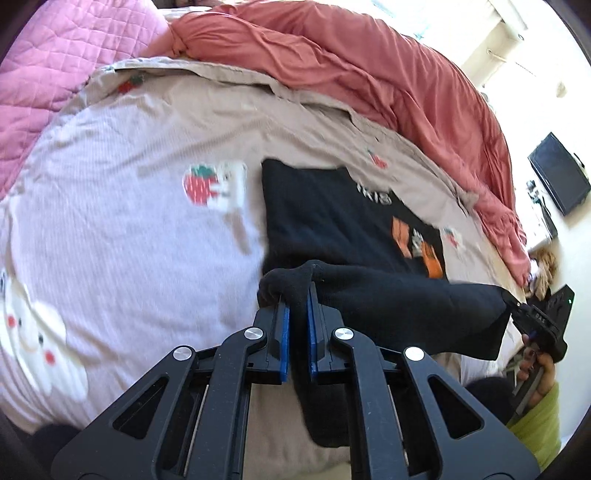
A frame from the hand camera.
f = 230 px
**camera to the red blanket at column 369, row 74 distance pls
Round it. Answer in a sentence.**
I'd estimate 52 cm.

**camera to the bed at column 110, row 258 distance pls
Round it. Answer in a sentence.**
I'd estimate 17 cm.

**camera to the black shirt at column 332, row 221 distance pls
Round it. Answer in a sentence.**
I'd estimate 29 cm.

**camera to point column 423, row 153 distance pls
Round it. Answer in a sentence.**
I'd estimate 65 cm.

**camera to point column 313, row 339 distance pls
Round it. Answer in a sentence.**
I'd estimate 8 cm.

**camera to point column 461, row 206 distance pls
Round it. Answer in a sentence.**
I'd estimate 69 cm.

**Let me know the depth of point column 372, row 322. Round it. Answer in a sentence.**
Its depth is about 14 cm.

